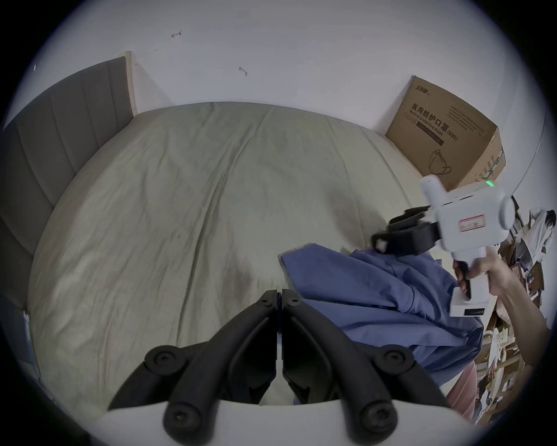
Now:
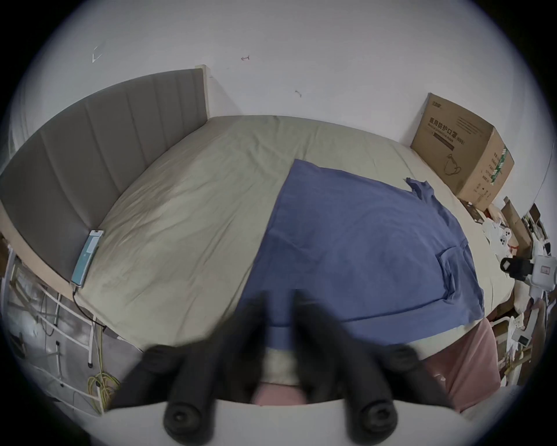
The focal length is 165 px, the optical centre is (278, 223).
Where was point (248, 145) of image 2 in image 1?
[152, 159]
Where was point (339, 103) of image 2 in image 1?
[297, 82]
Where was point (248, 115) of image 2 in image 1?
[179, 105]
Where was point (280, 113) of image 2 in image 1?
[220, 98]
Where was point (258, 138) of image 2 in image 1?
[169, 144]
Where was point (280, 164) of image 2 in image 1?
[183, 195]
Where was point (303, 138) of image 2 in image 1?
[237, 133]
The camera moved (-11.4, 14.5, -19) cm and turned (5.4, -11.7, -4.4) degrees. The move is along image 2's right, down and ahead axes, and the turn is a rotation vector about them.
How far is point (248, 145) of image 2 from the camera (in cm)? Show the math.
Match in image 1: (152, 159)
Lens distortion: too large to triangulate
Estimated depth ~ 56.2 cm
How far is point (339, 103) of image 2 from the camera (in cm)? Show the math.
Match in image 1: (297, 82)
Lens distortion: too large to triangulate
Estimated depth ~ 81.5 cm
